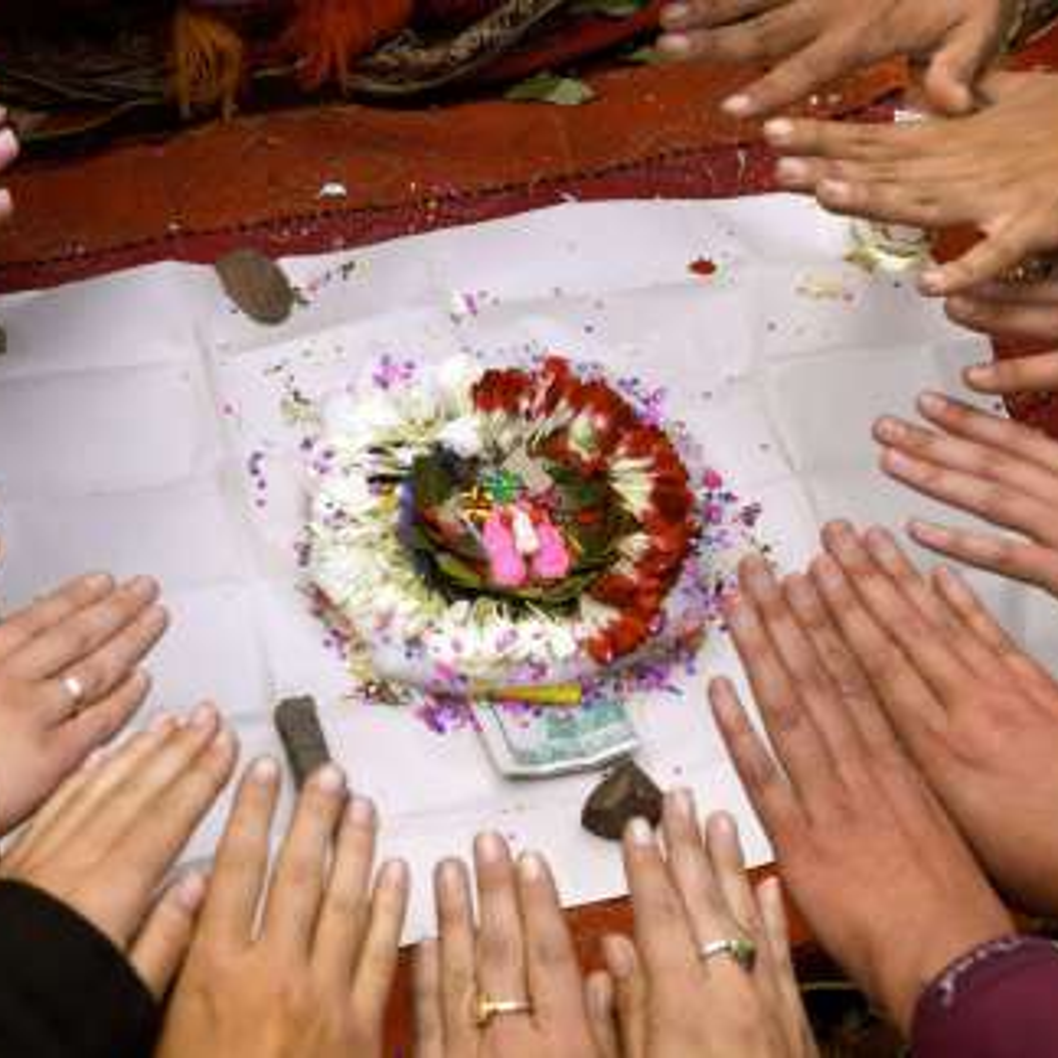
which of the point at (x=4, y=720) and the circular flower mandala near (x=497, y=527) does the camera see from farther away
The circular flower mandala near (x=497, y=527).

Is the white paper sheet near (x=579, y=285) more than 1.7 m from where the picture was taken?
No.

